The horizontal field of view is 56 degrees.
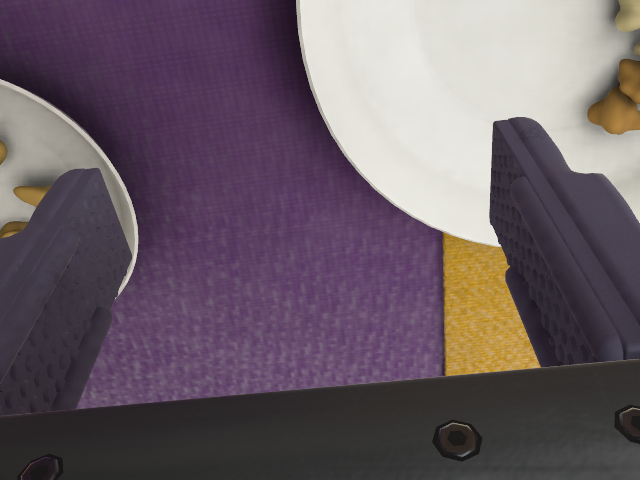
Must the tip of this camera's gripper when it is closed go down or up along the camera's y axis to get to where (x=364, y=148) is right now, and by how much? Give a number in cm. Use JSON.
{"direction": "up", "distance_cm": 3.4}

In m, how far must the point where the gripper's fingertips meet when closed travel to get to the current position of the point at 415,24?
0.181

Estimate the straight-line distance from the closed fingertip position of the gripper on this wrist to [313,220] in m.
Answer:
0.218

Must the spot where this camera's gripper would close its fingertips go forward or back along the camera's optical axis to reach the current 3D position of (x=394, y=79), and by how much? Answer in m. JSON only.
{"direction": "forward", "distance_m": 0.154}

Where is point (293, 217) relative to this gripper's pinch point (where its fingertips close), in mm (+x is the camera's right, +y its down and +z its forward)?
(-11, -2, 217)

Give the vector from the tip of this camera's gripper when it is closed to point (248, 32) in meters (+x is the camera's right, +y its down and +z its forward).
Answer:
(-0.031, -0.093, 0.154)

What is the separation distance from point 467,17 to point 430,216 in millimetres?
100

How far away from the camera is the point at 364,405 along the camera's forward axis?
6.5 centimetres

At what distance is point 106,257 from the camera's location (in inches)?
5.78

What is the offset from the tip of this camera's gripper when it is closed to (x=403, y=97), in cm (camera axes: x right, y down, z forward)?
(4.8, -6.2, 16.0)

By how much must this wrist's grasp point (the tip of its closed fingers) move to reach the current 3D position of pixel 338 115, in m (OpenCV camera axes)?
(0.014, -0.048, 0.136)

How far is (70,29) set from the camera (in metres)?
0.305

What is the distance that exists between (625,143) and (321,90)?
0.569 ft

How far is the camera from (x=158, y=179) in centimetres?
35.4

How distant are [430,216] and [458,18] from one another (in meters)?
0.099

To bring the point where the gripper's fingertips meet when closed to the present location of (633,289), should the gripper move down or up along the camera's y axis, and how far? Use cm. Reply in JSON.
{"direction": "down", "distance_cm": 1.9}

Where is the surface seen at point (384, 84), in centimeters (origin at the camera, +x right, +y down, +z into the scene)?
(3.3, -7.9, 30.7)

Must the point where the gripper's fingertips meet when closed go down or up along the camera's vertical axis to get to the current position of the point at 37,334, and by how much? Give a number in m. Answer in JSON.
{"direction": "down", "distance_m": 0.029}

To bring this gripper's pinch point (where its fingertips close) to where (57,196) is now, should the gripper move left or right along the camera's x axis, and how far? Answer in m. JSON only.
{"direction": "left", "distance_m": 0.054}

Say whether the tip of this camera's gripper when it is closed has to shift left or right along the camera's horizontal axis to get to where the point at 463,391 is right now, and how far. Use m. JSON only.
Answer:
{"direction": "right", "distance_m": 0.021}
